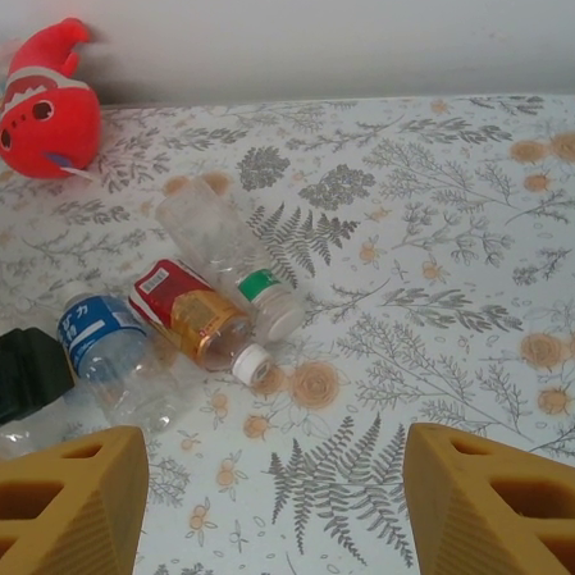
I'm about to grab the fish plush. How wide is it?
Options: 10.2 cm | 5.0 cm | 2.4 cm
10.2 cm
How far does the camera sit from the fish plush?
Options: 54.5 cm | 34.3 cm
54.5 cm
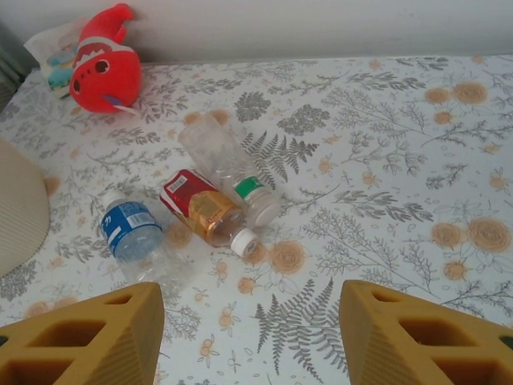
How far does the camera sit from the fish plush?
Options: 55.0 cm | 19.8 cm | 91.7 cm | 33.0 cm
55.0 cm
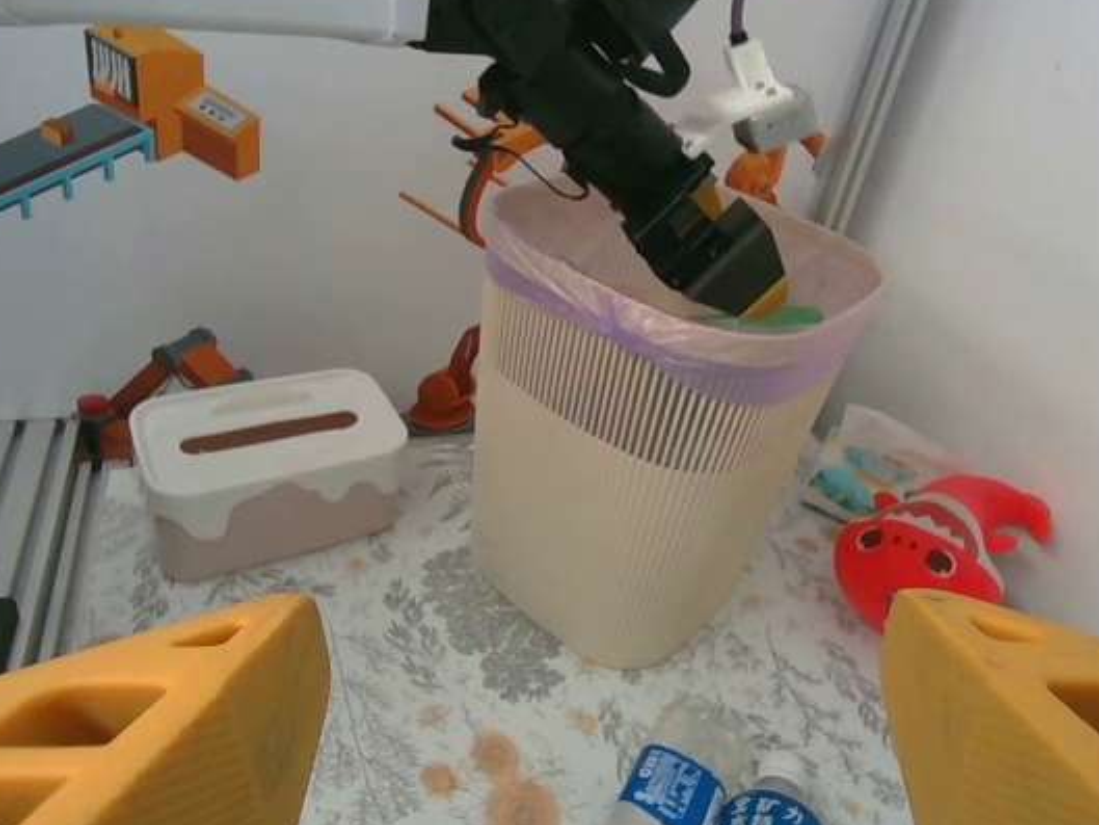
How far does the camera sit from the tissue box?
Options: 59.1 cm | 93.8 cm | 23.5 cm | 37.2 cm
59.1 cm
